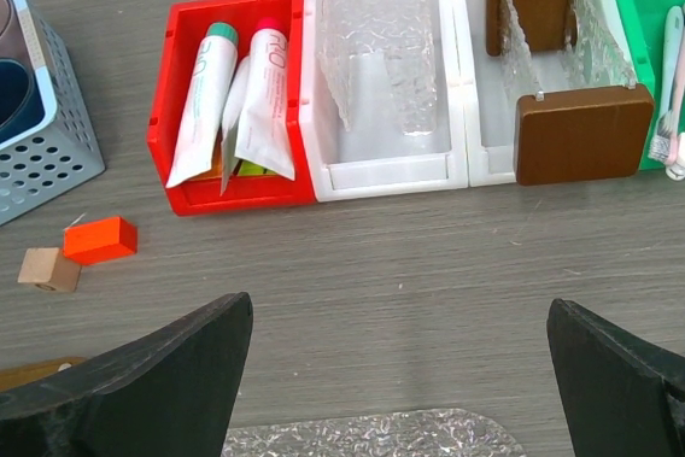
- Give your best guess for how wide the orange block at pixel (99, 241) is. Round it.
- Around 3 cm, I'd say.
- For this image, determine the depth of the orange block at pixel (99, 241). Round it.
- Roughly 43 cm from the viewpoint.
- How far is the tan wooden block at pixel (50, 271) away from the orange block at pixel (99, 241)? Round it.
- That's roughly 4 cm.
